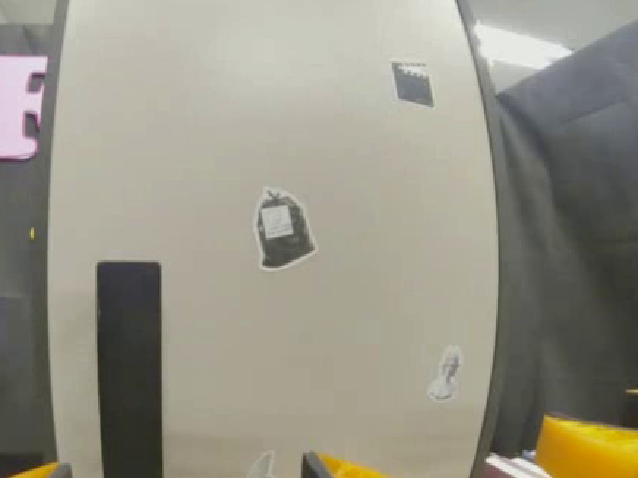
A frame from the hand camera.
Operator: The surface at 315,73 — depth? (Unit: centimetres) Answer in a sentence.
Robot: The camera sees the surface at 315,73 at a depth of 35.6 cm.
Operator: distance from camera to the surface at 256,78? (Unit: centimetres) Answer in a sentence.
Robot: The surface at 256,78 is at a depth of 33.1 cm.
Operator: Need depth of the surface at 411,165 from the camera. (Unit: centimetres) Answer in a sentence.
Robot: The camera sees the surface at 411,165 at a depth of 39.1 cm.
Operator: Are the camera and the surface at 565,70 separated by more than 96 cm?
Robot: Yes
